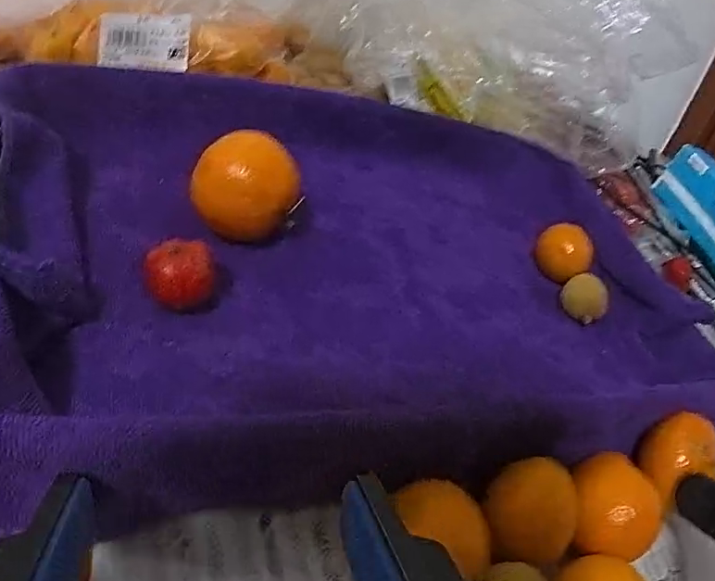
depth from camera for the purple towel at (367,348)
A: 68.0 centimeters B: 37.4 centimeters C: 11.3 centimeters D: 20.6 centimeters
D
How far back from the lens is the surface at (460,41)?
A: 32.4 centimeters B: 15.9 centimeters
A
Am I right that the surface at (138,372) is closer to the camera than the surface at (32,447), or not?
A: Yes B: No
B
